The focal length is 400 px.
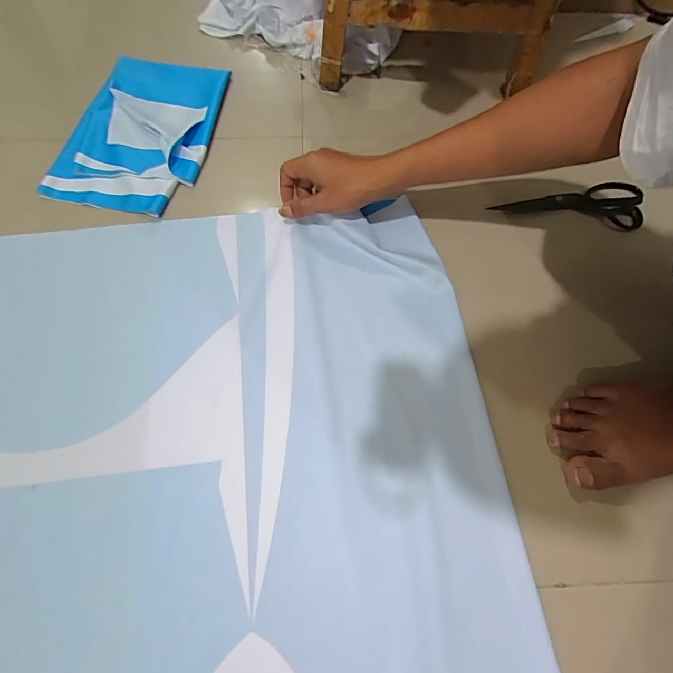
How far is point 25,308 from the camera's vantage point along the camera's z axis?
0.483m

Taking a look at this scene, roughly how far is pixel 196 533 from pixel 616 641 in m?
0.413

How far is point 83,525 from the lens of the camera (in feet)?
1.316

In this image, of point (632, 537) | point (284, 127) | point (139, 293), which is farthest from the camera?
point (284, 127)

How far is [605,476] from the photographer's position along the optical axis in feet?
1.307

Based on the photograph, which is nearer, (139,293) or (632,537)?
(632,537)

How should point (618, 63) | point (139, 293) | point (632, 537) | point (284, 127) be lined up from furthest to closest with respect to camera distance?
point (284, 127) → point (139, 293) → point (632, 537) → point (618, 63)

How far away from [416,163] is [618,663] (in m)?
0.528

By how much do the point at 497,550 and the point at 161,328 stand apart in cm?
44.4

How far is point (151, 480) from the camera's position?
415mm

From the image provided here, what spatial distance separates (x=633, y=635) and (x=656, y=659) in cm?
2.7

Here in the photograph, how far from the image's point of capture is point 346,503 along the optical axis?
1.335ft

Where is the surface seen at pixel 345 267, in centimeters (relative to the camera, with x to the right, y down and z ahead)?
(1.2, -9.0, 51.8)

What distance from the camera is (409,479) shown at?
41.7 cm

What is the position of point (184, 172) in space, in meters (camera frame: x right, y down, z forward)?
(-0.213, -0.231, 0.561)

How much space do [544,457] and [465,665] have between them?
21.1 centimetres

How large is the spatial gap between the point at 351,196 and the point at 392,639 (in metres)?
0.460

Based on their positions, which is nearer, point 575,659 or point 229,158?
point 575,659

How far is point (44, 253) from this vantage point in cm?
50.3

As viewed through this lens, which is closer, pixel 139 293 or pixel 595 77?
pixel 595 77

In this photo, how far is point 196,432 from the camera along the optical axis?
1.420 ft

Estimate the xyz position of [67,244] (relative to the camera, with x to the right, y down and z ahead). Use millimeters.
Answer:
(-342, -116, 508)

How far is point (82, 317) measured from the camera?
1.594ft
